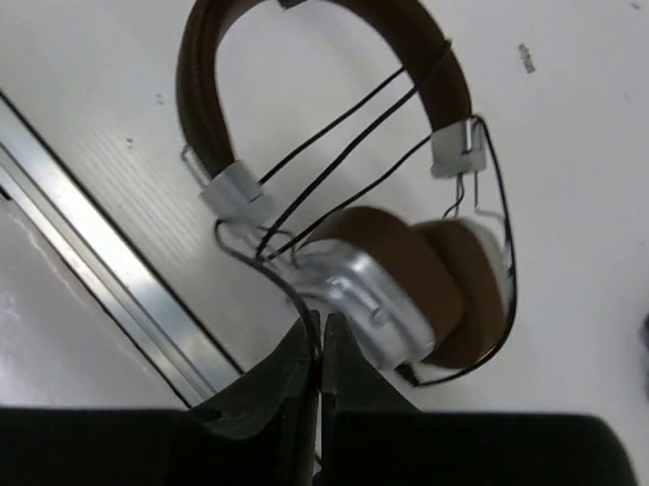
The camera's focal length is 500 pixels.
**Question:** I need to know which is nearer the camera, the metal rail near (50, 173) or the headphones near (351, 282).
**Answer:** the headphones

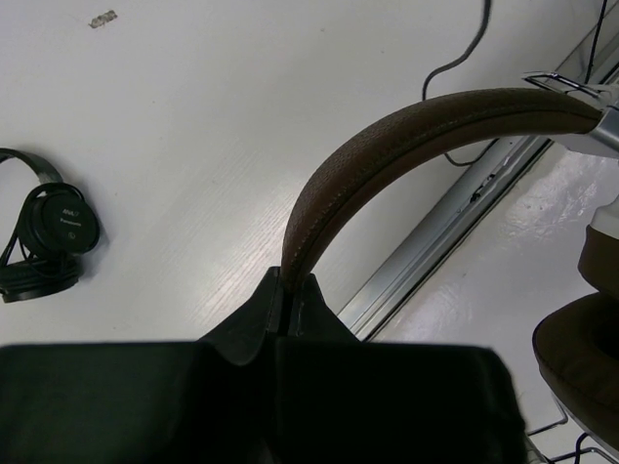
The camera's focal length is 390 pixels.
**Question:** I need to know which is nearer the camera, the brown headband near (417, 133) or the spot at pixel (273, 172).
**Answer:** the brown headband near (417, 133)

